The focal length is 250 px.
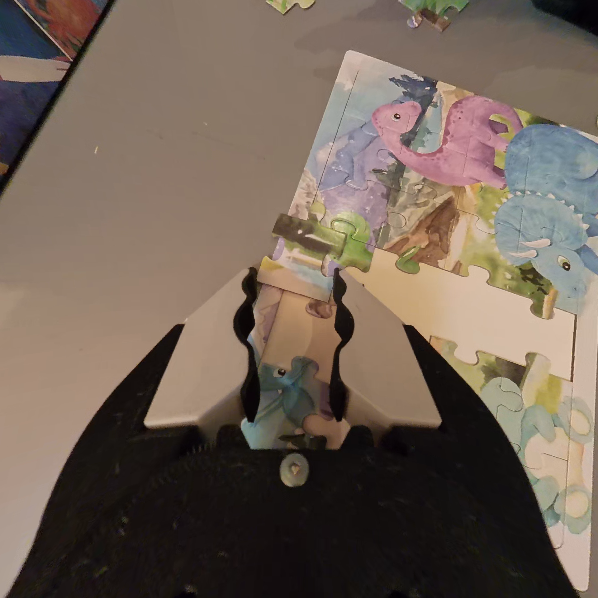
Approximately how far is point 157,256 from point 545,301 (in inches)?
9.84

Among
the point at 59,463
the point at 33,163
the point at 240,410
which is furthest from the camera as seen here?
the point at 33,163

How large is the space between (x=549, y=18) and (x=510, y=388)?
0.322 meters

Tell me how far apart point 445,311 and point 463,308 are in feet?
0.041

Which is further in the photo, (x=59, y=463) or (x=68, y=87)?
(x=68, y=87)

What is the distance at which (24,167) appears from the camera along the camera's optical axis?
6.00 inches

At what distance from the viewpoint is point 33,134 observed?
0.515 feet

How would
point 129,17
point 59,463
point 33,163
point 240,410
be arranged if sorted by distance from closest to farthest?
1. point 240,410
2. point 59,463
3. point 33,163
4. point 129,17

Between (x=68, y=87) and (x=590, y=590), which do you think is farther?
(x=68, y=87)

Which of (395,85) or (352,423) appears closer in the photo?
(352,423)

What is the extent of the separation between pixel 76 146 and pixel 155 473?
0.202 metres

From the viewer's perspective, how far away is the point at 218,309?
101 millimetres

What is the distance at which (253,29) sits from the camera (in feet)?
0.621

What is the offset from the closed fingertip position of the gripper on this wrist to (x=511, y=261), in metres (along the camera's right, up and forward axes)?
(0.144, 0.011, 0.017)

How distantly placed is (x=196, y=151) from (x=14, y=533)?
0.728 feet

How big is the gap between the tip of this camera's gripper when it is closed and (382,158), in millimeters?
106

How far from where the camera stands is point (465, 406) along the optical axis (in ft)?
0.218

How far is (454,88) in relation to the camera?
196 mm

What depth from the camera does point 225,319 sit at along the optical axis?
0.314 ft

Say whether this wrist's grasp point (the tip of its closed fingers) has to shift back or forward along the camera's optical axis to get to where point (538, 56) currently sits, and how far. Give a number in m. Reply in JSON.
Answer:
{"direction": "forward", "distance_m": 0.058}

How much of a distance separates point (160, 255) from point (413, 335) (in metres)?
0.143

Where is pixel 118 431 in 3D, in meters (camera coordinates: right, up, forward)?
(-0.043, -0.032, 0.060)

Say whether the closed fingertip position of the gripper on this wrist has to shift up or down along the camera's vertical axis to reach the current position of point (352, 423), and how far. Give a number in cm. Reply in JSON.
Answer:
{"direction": "down", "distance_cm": 5.2}

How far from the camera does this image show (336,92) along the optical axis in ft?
0.606

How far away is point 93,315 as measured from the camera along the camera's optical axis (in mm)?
140

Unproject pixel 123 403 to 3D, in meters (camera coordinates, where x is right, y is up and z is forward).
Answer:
(-0.046, -0.028, 0.066)

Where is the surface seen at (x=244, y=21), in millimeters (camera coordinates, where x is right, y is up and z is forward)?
(-41, 210, 190)
